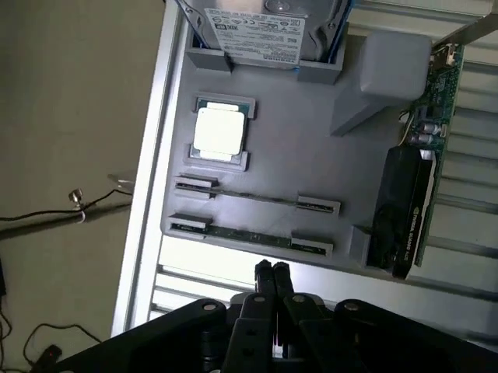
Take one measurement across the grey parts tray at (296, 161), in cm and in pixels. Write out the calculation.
Physical size ≈ 16.8 cm
Opposite edges: (260, 253), (296, 72)
Size in the image = √((296 − 260)² + (253 − 72)²) = 185 px
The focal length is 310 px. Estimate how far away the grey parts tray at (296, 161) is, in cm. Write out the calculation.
Distance from the camera = focal length × physical size / size in the image = 310 × 16.8 / 185 = 28.2 cm
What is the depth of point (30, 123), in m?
1.236
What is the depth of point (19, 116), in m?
1.242
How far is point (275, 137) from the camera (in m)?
0.278
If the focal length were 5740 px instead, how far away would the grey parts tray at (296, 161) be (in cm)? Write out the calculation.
Distance from the camera = focal length × physical size / size in the image = 5740 × 16.8 / 185 = 521.3 cm
